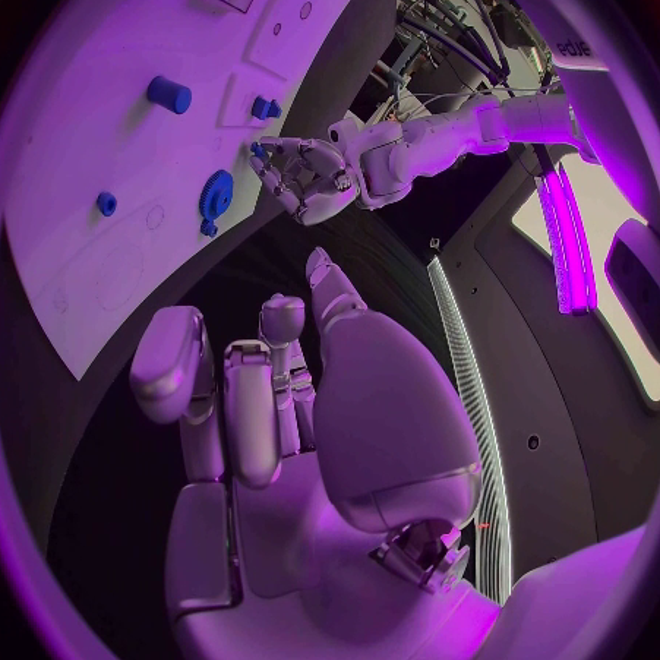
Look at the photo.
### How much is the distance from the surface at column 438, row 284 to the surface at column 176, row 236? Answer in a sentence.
The surface at column 176, row 236 lies at a distance from the surface at column 438, row 284 of about 3.25 m.

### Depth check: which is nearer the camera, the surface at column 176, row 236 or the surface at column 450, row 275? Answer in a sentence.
In the comparison between the surface at column 176, row 236 and the surface at column 450, row 275, the closer to the camera is the surface at column 176, row 236.

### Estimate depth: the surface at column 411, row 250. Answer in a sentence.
The depth of the surface at column 411, row 250 is 2.95 m.

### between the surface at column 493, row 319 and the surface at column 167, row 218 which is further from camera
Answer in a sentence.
Looking at the surface at column 493, row 319 and the surface at column 167, row 218, the one further back is the surface at column 493, row 319.

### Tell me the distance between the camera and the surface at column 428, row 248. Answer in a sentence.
The distance from the camera to the surface at column 428, row 248 is 3.08 m.

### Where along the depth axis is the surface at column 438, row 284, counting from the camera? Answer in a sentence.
The range from the camera to the surface at column 438, row 284 is 2.79 m.

